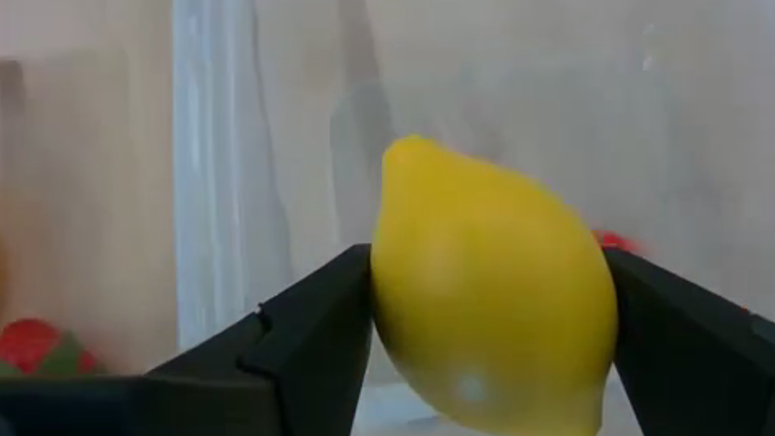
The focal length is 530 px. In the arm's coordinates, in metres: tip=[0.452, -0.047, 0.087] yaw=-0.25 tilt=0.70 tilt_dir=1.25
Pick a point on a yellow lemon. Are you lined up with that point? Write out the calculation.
Yellow lemon: at (496, 315)
Going straight down, the gripper lands at: (487, 269)
Offset right in the picture ≈ -0.001 m
Offset up in the picture ≈ -0.011 m
Picture right, in the arm's axes = (cos(yaw), sin(yaw)) = (cos(-0.25), sin(-0.25)) = (0.969, -0.247)
Picture up, in the arm's axes = (-sin(yaw), cos(yaw)) = (0.247, 0.969)
Move = offset right * picture right + offset up * picture up = -0.001 * (0.969, -0.247) + (-0.011) * (0.247, 0.969) = (-0.004, -0.010) m
Goal = tip + move = (0.452, -0.047) + (-0.004, -0.010) = (0.448, -0.057) m
Length of the move = sqrt((-0.004)^2 + (-0.010)^2) = 0.011 m
Lined up (within 0.02 m)? 0.011 < 0.02, so yes
